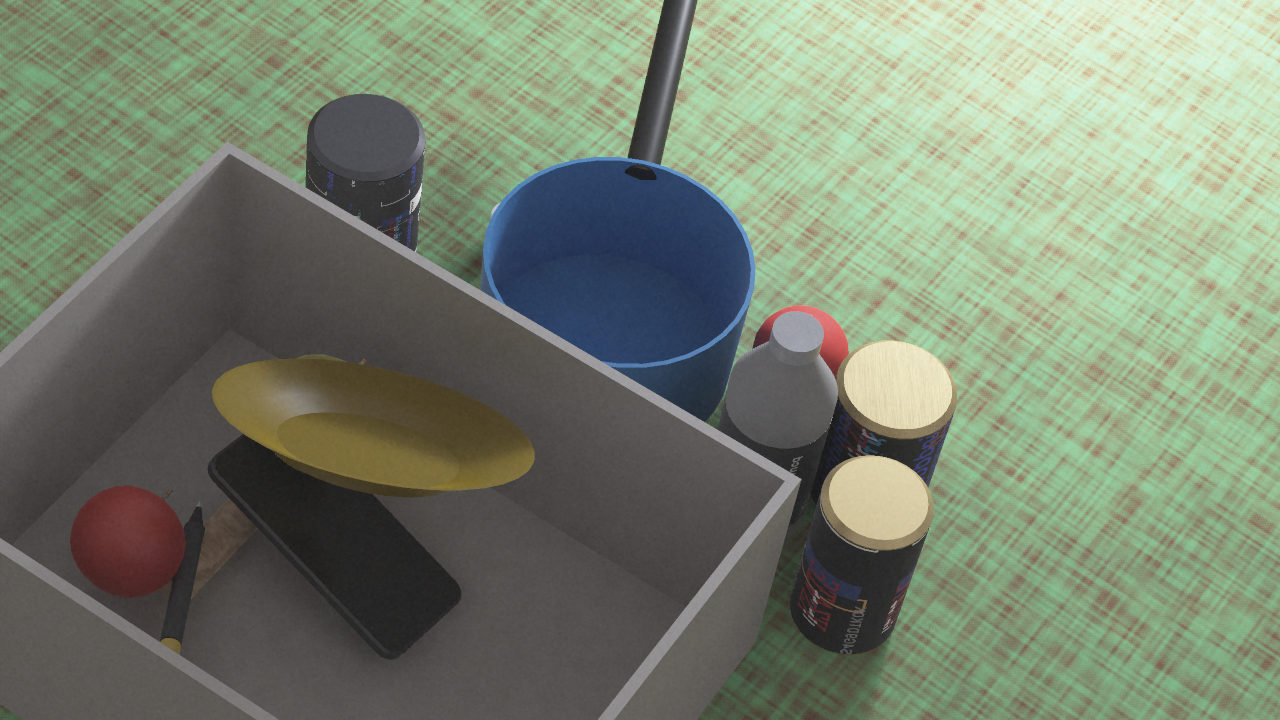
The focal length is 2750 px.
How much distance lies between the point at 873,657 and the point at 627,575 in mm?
157

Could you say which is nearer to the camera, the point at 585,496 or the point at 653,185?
the point at 585,496

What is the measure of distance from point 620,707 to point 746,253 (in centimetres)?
39.9

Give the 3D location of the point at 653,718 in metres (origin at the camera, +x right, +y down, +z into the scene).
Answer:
(0.007, 0.196, 1.502)

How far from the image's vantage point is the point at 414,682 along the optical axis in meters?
1.607

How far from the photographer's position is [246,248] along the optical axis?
167.6 cm

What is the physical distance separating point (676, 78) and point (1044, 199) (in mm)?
290

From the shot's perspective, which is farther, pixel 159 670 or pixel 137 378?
pixel 137 378

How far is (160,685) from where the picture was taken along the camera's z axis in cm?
142.9

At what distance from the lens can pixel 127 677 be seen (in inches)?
56.91

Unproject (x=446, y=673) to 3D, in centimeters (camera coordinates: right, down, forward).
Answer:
(-11.4, 18.4, 161.3)

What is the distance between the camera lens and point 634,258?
182.1 cm

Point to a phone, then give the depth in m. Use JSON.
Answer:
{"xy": [340, 546], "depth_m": 1.612}

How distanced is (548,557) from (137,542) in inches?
10.19

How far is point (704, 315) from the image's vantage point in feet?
5.907

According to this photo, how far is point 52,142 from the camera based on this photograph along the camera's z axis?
183.2cm

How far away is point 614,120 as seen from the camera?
6.244 ft

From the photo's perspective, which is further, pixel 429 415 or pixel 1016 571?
pixel 1016 571
